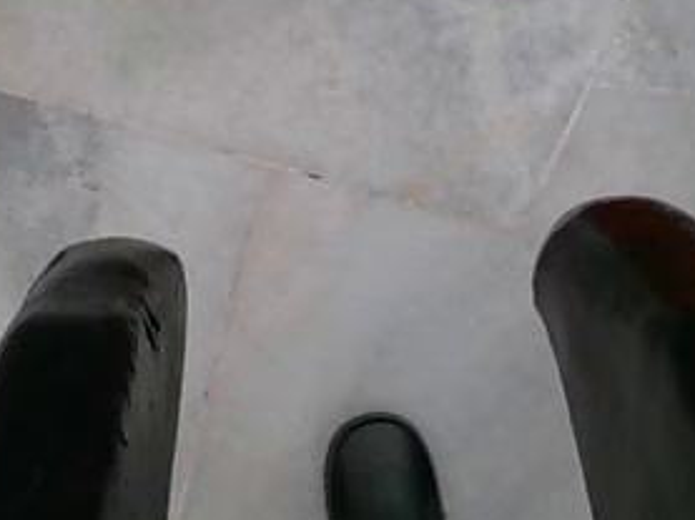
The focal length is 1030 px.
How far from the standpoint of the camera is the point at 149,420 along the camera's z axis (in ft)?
0.259

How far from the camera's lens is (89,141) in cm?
63.5

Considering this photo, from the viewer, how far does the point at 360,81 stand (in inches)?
25.27

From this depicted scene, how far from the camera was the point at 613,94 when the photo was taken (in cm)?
65.1

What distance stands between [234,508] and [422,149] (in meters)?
0.253

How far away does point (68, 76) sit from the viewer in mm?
634

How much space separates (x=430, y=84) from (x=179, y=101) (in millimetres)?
158

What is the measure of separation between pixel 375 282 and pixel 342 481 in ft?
0.400

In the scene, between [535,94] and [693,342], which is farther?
[535,94]

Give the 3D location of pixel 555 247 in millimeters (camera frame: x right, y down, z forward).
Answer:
(21, -1, 106)

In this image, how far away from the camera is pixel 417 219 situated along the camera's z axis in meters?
0.646

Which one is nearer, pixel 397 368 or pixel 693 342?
pixel 693 342

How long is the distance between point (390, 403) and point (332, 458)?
0.164 feet

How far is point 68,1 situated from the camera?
63.3 cm

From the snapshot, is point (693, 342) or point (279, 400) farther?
point (279, 400)

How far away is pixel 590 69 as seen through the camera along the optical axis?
64.9cm

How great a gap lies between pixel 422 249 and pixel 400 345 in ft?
0.201

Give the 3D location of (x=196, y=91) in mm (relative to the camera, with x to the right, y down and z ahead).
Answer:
(-95, -107, 638)

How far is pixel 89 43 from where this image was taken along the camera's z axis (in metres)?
0.634

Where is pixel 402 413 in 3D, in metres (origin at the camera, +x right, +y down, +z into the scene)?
(0.034, 0.094, 0.648)

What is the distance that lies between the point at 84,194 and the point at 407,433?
249mm
